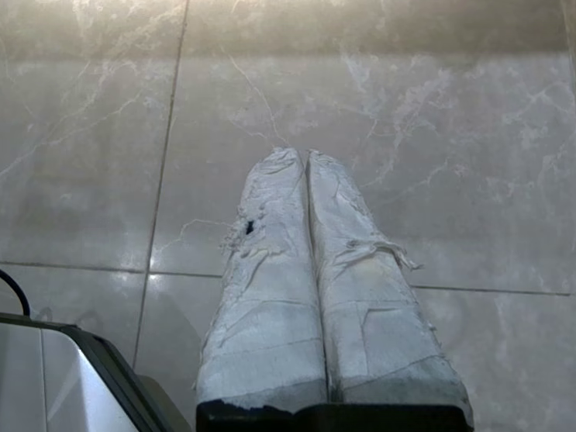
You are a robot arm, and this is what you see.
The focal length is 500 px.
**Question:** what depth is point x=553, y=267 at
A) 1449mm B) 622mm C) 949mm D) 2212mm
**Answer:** B) 622mm

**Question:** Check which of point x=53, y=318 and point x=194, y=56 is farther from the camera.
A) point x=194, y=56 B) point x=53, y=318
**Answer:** A) point x=194, y=56

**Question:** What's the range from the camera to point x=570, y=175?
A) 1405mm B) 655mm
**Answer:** B) 655mm

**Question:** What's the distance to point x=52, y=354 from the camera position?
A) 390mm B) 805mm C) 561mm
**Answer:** A) 390mm

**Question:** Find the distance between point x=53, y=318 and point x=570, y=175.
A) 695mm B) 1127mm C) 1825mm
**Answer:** A) 695mm

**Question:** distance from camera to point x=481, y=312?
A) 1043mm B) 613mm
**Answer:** B) 613mm

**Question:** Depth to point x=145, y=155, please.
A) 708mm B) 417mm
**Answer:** A) 708mm

